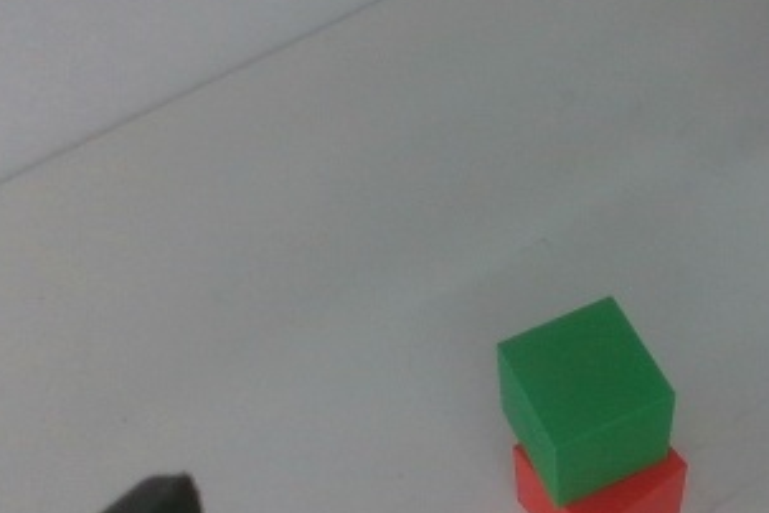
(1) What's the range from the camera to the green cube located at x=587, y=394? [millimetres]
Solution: 411 mm or so.
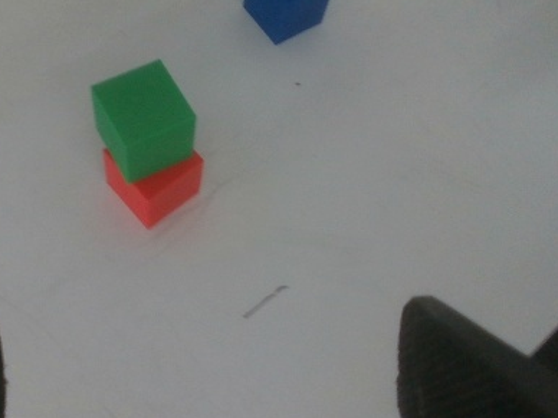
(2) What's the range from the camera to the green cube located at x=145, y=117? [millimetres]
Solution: 396 mm or so.
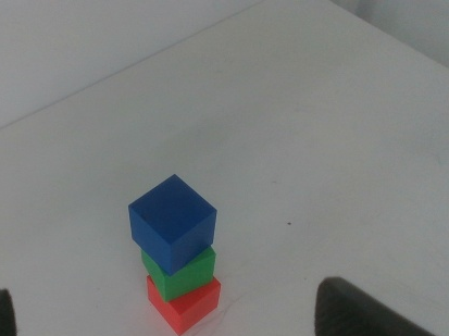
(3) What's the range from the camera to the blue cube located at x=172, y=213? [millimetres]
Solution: 376 mm or so.
